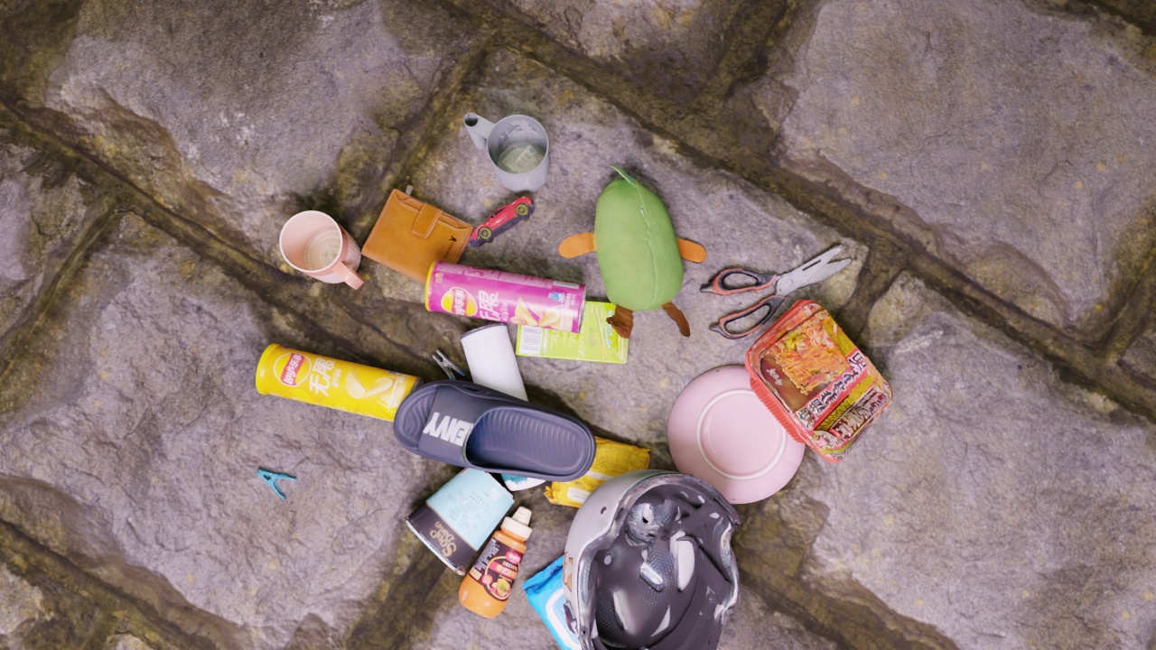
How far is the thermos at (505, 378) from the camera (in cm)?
113.2
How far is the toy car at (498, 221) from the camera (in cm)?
117.0
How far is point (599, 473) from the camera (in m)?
1.112
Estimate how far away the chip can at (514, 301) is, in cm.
112.1
